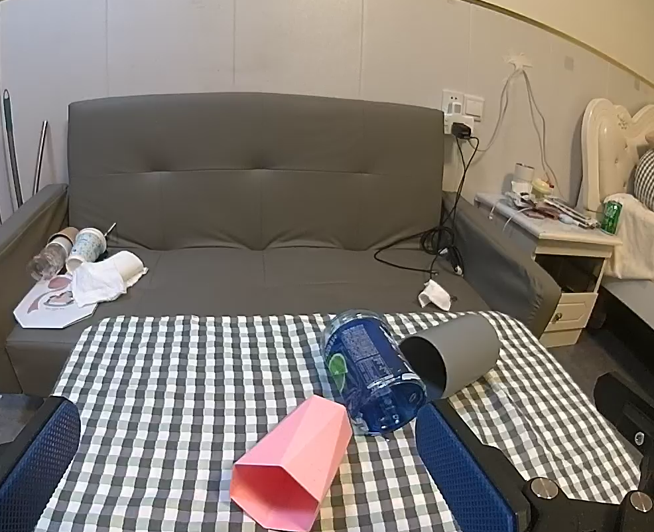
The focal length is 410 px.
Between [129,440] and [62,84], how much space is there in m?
1.219

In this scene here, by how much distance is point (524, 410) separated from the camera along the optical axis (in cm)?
39.1

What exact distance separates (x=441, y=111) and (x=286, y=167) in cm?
55.4

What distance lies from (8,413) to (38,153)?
846 mm

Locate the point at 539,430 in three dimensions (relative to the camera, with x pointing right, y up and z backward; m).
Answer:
(0.231, -0.163, -0.363)

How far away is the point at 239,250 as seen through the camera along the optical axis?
3.840ft

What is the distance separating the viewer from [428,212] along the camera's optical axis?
4.255ft

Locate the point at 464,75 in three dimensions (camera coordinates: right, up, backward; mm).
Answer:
(512, 663, -1280)

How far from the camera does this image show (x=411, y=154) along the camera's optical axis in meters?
1.241

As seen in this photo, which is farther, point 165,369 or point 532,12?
point 532,12

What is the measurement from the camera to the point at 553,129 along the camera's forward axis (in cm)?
143.4

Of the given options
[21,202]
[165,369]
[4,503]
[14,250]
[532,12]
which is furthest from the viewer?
[532,12]

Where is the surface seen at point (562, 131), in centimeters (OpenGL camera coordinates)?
(101.1, 55.5, -144.6)

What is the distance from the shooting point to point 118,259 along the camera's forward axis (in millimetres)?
931

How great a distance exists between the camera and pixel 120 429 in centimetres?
30.2

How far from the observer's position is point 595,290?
1.368 m

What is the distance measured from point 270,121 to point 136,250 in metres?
0.544

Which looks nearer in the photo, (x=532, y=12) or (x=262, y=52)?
(x=262, y=52)

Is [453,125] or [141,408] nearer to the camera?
[141,408]

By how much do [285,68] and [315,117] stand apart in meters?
0.195

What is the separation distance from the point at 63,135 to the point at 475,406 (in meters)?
1.339

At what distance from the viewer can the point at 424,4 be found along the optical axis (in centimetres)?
115.1

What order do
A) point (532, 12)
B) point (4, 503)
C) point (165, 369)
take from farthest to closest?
point (532, 12), point (165, 369), point (4, 503)
